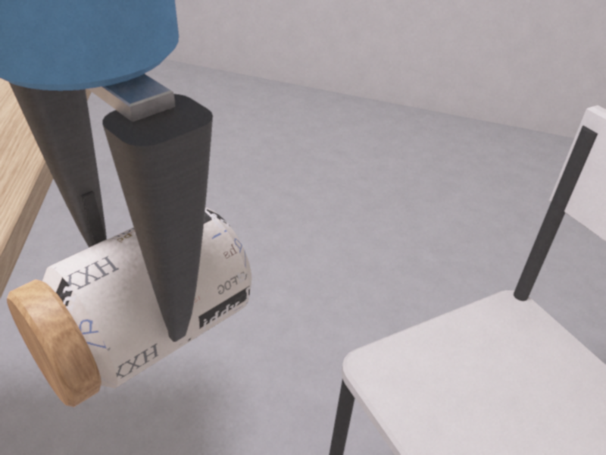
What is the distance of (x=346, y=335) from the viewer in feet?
5.270

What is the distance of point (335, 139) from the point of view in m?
2.450

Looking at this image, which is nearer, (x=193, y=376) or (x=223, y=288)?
(x=223, y=288)

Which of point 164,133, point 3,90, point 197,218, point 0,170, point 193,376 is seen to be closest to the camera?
point 164,133

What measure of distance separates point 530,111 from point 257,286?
63.01 inches

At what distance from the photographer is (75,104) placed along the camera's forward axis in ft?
0.786

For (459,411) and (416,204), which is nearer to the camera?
(459,411)

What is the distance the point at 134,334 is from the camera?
0.241 meters

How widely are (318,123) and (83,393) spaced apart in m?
2.374

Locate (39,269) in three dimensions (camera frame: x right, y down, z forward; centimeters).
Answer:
(-78.5, 12.5, 172.7)

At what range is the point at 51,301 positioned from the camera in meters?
0.233

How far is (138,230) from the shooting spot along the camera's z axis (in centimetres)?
19.8

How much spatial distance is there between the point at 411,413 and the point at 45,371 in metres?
0.727

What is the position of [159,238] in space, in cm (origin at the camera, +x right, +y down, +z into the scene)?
(-4.8, 0.4, 19.3)

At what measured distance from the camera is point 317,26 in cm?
264.8

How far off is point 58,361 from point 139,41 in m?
0.128

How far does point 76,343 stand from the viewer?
0.754ft
